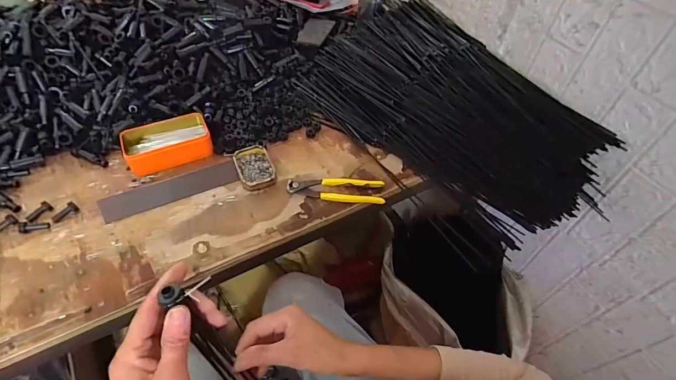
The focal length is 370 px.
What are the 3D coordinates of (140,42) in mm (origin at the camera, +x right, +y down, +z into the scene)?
(-385, -288, 725)

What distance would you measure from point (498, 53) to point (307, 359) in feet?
2.040

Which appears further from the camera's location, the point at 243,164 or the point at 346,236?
the point at 346,236

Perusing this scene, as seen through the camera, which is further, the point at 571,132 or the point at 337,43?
the point at 337,43

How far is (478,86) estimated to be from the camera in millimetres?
656

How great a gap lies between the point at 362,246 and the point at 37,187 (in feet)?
2.766

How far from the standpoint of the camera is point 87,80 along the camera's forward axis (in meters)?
0.703

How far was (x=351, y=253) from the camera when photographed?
3.998 ft

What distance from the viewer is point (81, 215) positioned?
0.593 meters

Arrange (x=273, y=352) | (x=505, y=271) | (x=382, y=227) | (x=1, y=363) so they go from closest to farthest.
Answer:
1. (x=273, y=352)
2. (x=1, y=363)
3. (x=505, y=271)
4. (x=382, y=227)

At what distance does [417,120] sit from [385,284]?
0.420 m

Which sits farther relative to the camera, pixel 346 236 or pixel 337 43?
pixel 346 236

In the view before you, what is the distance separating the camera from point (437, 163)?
662 mm

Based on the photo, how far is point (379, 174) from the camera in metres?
0.669

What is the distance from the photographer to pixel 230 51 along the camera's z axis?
782mm

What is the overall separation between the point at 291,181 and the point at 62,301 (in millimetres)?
363

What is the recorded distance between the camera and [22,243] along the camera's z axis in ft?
1.831

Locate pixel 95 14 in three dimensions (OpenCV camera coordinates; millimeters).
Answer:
(-486, -352, 746)

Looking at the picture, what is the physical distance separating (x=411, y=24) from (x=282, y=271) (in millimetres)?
844

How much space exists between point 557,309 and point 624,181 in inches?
14.37

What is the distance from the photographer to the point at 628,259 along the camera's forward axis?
631mm

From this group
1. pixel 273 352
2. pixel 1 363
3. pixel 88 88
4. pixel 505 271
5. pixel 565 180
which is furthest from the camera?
pixel 505 271

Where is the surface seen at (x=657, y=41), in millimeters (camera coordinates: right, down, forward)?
(381, -177, 444)
